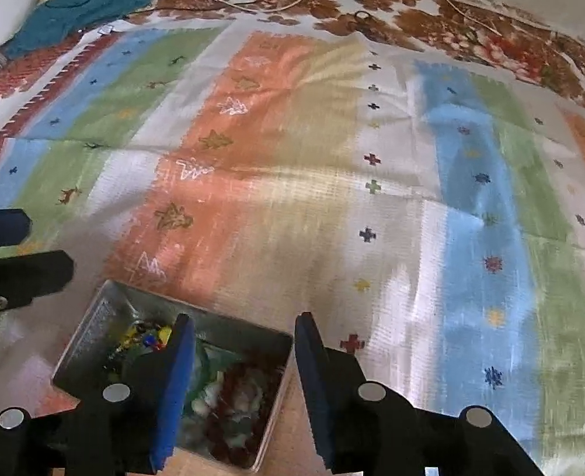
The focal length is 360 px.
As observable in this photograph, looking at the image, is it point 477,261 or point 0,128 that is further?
point 0,128

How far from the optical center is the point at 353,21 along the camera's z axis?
66.8 centimetres

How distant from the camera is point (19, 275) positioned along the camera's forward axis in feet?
0.321

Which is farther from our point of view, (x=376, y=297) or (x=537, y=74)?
(x=537, y=74)

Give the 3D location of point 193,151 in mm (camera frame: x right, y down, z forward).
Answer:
(-115, -102, 402)

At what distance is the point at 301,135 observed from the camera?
0.424 metres

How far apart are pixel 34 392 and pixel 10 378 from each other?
0.030 meters

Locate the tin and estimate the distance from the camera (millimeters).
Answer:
(93, 325), 216 millimeters

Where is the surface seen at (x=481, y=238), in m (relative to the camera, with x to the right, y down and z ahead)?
(0.203, 0.001, 0.345)

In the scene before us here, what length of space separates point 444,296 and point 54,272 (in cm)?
30.6

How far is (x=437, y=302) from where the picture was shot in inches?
12.06

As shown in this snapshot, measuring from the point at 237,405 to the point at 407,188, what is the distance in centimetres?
26.8

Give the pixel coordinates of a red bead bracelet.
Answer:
(244, 397)

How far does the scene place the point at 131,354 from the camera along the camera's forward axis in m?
0.251

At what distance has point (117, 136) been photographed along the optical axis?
410 millimetres

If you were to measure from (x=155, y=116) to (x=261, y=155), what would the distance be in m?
0.169

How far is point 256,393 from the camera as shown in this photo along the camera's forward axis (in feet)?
0.796

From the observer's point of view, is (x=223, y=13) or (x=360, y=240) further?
(x=223, y=13)

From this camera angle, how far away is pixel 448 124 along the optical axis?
0.465 meters
